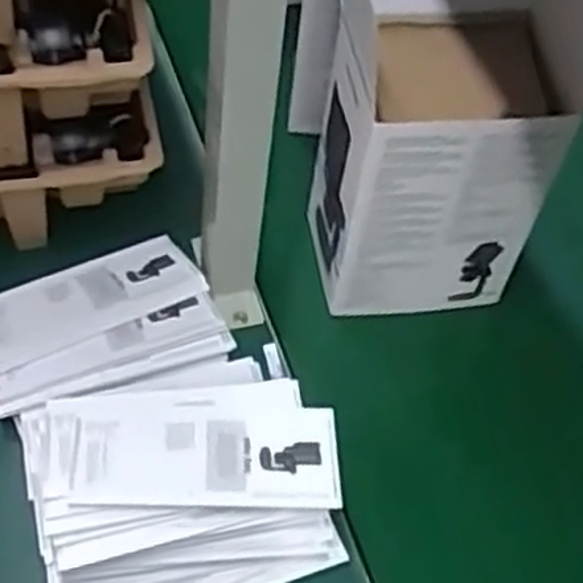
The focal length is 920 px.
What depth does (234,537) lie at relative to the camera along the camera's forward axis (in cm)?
63.0

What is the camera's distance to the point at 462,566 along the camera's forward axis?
821mm

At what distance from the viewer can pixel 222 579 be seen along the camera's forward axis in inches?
25.02

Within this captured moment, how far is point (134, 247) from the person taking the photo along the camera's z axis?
78.7 cm

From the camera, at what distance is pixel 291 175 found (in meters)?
0.93

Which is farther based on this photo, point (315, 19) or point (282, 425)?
point (315, 19)

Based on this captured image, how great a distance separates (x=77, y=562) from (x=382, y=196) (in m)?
0.33

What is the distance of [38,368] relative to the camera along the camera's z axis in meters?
0.70

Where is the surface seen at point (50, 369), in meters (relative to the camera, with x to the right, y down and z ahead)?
(-0.182, 0.058, 0.698)

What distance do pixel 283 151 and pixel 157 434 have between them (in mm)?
371

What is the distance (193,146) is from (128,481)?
0.42 metres

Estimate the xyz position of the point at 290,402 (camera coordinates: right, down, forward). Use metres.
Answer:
(-0.002, 0.079, 0.670)

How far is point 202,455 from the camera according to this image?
640 millimetres

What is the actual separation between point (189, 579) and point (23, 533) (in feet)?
0.61

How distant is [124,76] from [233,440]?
0.27m

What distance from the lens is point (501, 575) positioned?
81.1 centimetres

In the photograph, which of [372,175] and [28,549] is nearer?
[372,175]

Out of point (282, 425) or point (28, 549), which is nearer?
point (282, 425)

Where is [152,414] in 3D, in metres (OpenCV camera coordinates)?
(-0.098, 0.085, 0.652)

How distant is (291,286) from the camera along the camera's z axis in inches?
37.85

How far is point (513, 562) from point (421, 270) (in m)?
0.27
